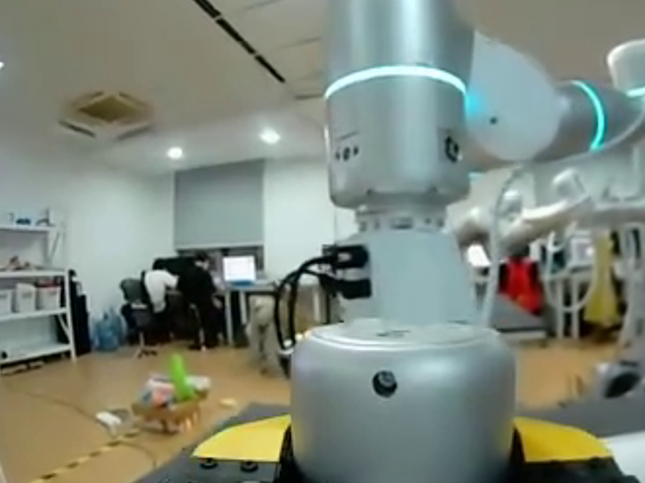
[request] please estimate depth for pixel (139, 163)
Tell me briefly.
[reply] Somewhere near 515 cm.
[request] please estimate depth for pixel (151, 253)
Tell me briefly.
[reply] Somewhere near 538 cm.
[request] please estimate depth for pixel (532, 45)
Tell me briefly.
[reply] Somewhere near 269 cm.
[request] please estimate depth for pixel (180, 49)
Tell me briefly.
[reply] Somewhere near 285 cm.
